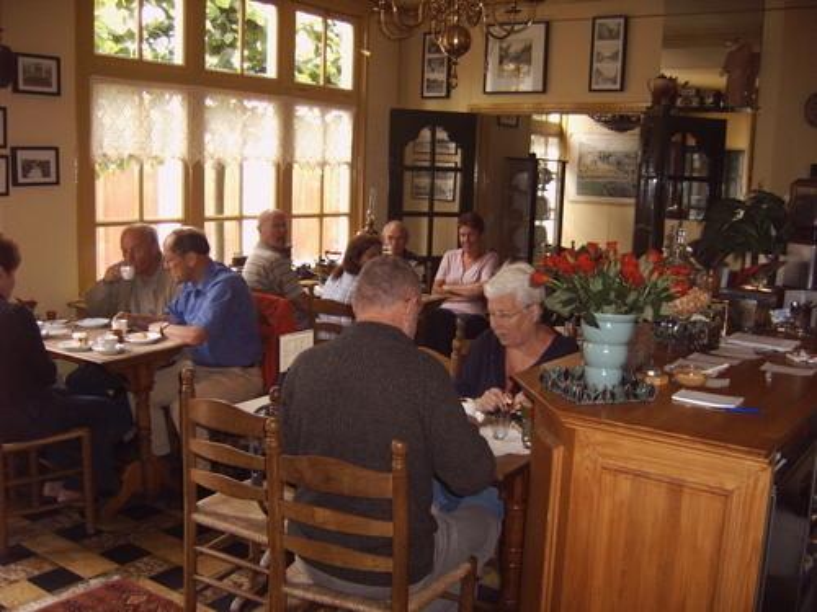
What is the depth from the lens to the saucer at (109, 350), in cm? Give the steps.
Edge pixels: (92, 350), (125, 348)
True size parallel to the image plane ≈ 14.7 cm
Size in the image = sqrt((125 - 92)^2 + (350 - 348)^2) = 33 px
Focal length ≈ 890 px
Distance from the camera = focal length * true size / size in the image = 890 * 14.7 / 33 = 396.5 cm
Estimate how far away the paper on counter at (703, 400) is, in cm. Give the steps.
Edge pixels: (672, 394), (741, 405)
True size parallel to the image plane ≈ 19.5 cm
Size in the image = sqrt((741 - 672)^2 + (405 - 394)^2) = 70 px
Distance from the camera = focal length * true size / size in the image = 890 * 19.5 / 70 = 247.9 cm
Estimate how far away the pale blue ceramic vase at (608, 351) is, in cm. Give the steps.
Edge pixels: (608, 313), (608, 389)
True size parallel to the image plane ≈ 21.3 cm
Size in the image = 389 - 313 = 76 px
Distance from the camera = focal length * true size / size in the image = 890 * 21.3 / 76 = 249.4 cm
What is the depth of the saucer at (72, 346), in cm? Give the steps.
Edge pixels: (57, 344), (90, 347)
True size parallel to the image plane ≈ 15.3 cm
Size in the image = sqrt((90 - 57)^2 + (347 - 344)^2) = 33 px
Distance from the camera = focal length * true size / size in the image = 890 * 15.3 / 33 = 412.6 cm
